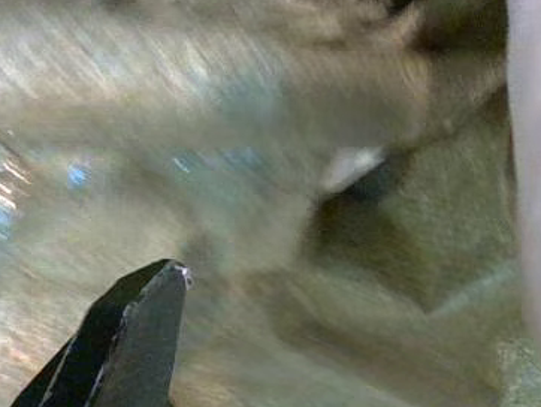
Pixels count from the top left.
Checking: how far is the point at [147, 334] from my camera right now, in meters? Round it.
0.09
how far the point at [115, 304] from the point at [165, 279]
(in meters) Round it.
0.01
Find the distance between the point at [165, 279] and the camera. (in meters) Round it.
0.10
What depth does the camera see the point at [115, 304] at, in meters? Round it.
0.09
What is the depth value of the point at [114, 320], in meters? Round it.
0.09
